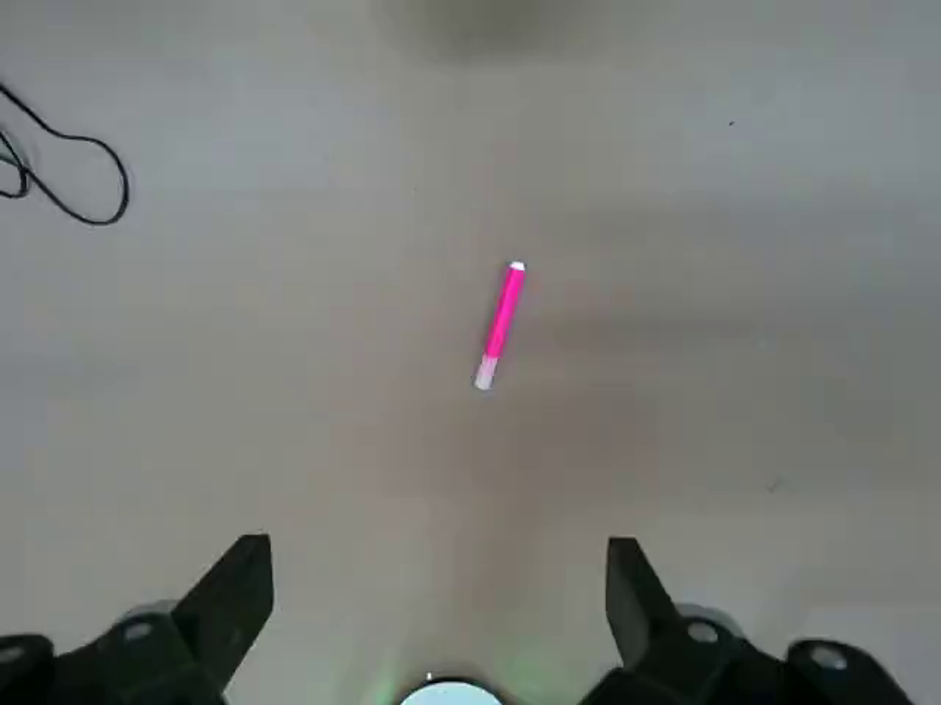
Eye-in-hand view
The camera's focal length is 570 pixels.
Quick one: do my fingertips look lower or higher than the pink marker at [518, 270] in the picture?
In the picture, the fingertips appear lower than the pink marker at [518, 270].
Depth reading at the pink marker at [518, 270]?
The pink marker sits about 549 mm away.
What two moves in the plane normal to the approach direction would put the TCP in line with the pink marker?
Needs 45 mm right and 86 mm up to point at the pink marker.
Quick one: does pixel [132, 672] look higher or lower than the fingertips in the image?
Pixel [132, 672] is lower in the image.
